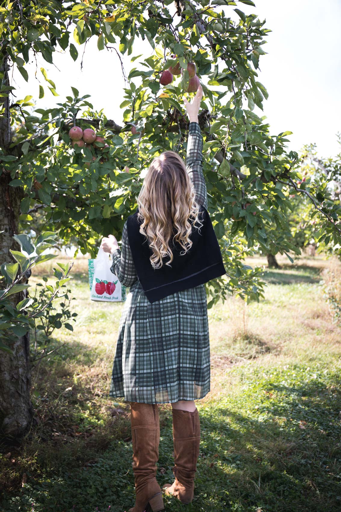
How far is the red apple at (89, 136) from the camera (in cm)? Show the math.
Edge pixels: (89, 128), (89, 143)
Real size ≈ 9.1 cm
Size in the image = 143 − 128 = 15 px
Focal length ≈ 400 px
Distance = focal length × real size / size in the image = 400 × 9.1 / 15 = 242.7 cm
